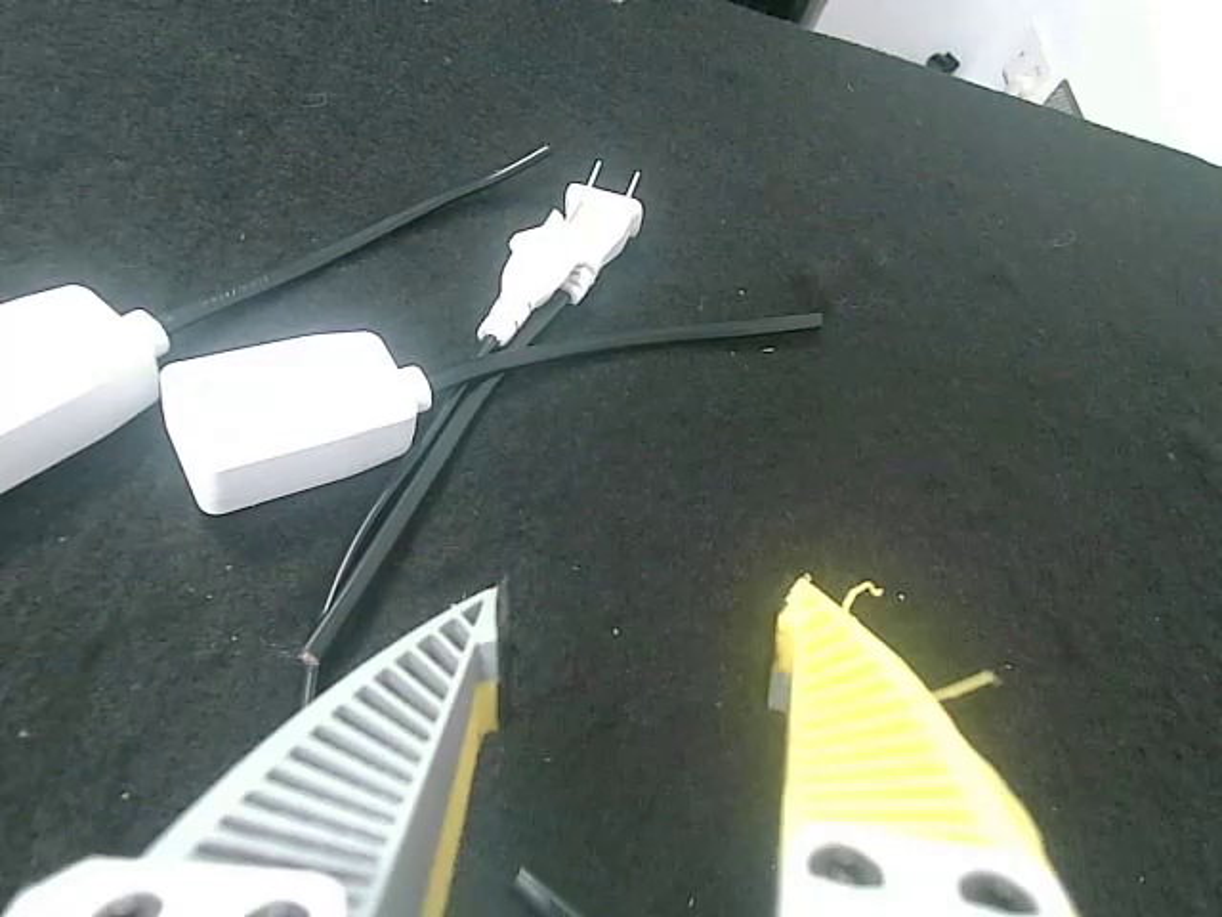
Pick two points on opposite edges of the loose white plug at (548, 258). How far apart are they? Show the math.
Real size ≈ 2.6 cm
Opposite edges: (517, 232), (587, 291)
Size in the image = √((587 - 517)² + (291 - 232)²) = 92 px
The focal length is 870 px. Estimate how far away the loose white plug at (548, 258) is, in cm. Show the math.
Distance = focal length × real size / size in the image = 870 × 2.6 / 92 = 24.6 cm
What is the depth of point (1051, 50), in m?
0.99
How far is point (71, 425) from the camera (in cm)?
18.0
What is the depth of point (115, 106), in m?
0.25
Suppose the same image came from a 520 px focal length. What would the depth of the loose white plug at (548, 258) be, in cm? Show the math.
Distance = focal length × real size / size in the image = 520 × 2.6 / 92 = 14.7 cm
